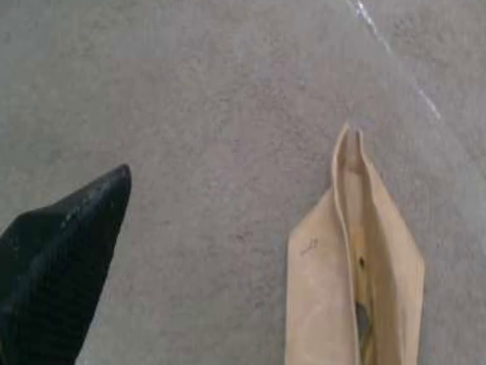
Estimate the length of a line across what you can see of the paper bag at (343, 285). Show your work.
True span ≈ 9.5 cm
Edges: (287, 285), (423, 285)
Span in pixels = 423 - 287 = 136 px
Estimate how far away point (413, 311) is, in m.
0.27
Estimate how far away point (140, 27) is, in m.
0.36
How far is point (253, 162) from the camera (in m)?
0.32
